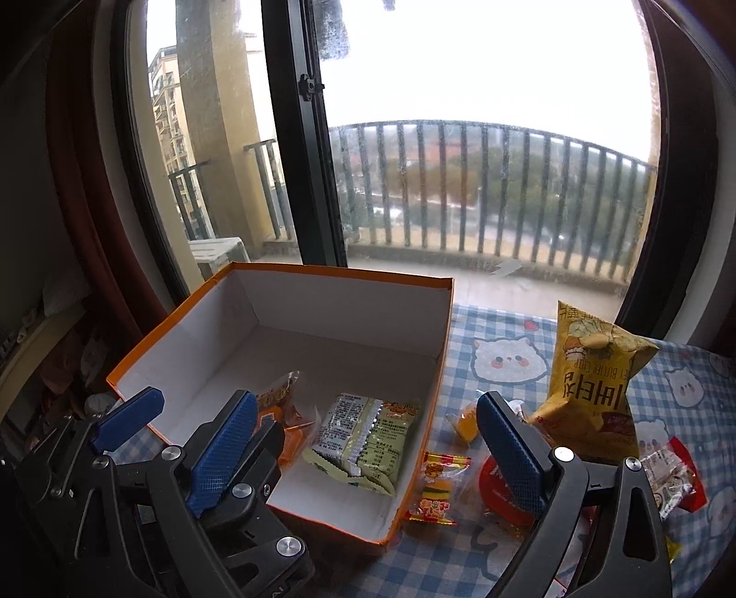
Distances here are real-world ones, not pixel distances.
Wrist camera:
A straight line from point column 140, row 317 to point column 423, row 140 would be 1.216 meters long.
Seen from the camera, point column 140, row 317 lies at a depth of 0.930 meters.
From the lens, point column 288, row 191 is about 0.549 meters away.
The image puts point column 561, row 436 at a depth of 0.211 meters.
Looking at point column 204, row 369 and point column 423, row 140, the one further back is point column 423, row 140.
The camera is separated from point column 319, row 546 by 0.179 meters.
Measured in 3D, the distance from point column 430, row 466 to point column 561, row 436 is 0.135 meters.
